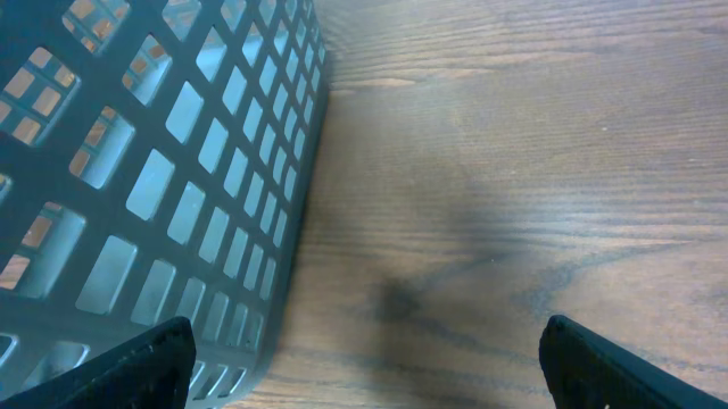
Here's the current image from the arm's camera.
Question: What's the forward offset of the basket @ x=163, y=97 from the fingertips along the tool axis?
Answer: 6.9cm

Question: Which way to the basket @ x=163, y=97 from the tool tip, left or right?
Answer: left

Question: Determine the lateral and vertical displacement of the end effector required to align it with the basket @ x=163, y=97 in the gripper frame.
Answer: 7.5cm left, then 4.8cm up

